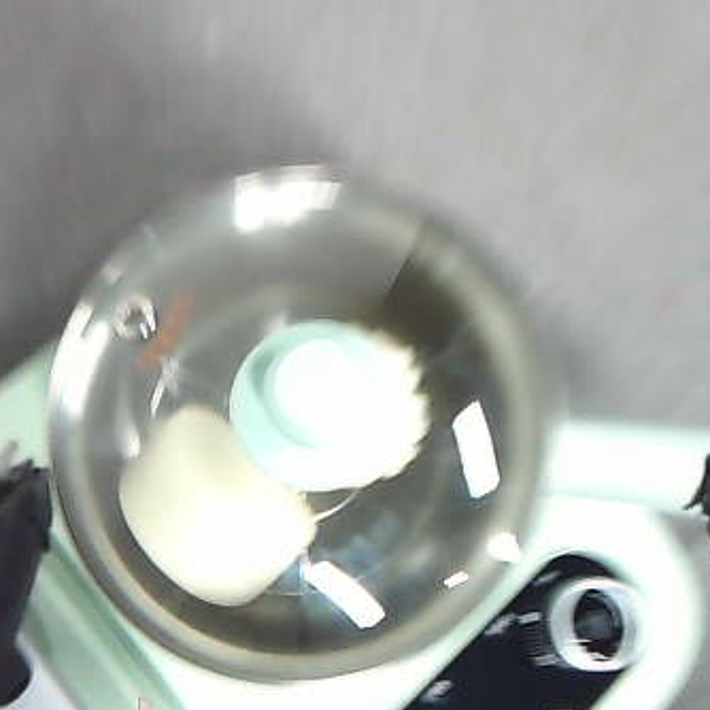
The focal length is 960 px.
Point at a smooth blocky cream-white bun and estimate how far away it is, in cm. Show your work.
Position in the image: (209, 504)
Edges: (145, 450), (279, 577)
Apparent size = sqrt((279 - 145)^2 + (577 - 450)^2) = 185 px
Real size ≈ 5.8 cm
Distance from the camera = focal length * real size / apparent size = 960 * 5.8 / 185 = 30.1 cm
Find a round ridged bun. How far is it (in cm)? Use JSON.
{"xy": [334, 411], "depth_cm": 25.7}
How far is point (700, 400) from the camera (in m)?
0.467
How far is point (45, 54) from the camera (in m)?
0.475
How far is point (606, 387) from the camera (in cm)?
46.3
